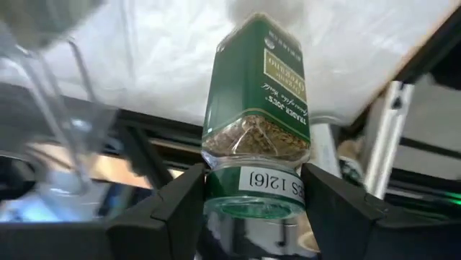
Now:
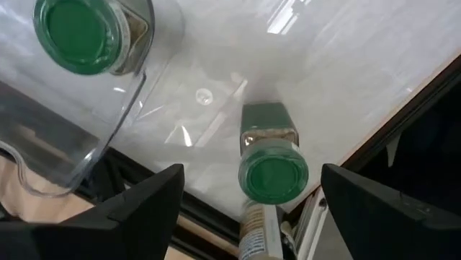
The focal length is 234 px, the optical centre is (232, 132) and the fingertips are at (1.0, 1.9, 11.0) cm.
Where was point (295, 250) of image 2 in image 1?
[362, 173]
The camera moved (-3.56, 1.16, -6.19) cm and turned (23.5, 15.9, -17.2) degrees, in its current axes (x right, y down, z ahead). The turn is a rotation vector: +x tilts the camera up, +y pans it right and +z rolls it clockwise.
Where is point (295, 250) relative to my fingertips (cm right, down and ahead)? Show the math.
In image 1: (362, 173)
Lens distortion: small
Without the rotation = (362, 173) rotated by (-23.5, -15.9, 17.2) degrees = (270, 308)
Disparity in y = 308 - 250 = 58 px
Pixels from centre = 308 - 132 = 176 px
Depth = (focal length * move down - pixels from centre * move ahead) / disparity = (234 * 1.16 - 176 * (-6.19)) / 58 = (271.44 - (-1089.44)) / 58 = 1360.88 / 58 = 23.5 cm
Right of the camera = (x - centre x) * depth / focal length = (295 - 232) * 23.5 / 234 = 6.3 cm
Down from the camera = (y - centre y) * depth / focal length = (250 - 132) * 23.5 / 234 = 11.9 cm
From the fingertips = (right, down, depth) - fingertips = (6.3, 11.9, 23.5) - (1.0, 1.9, 11.0) = (5.3, 10.0, 12.5) cm
If I closed now, would that point be between the fingertips? no
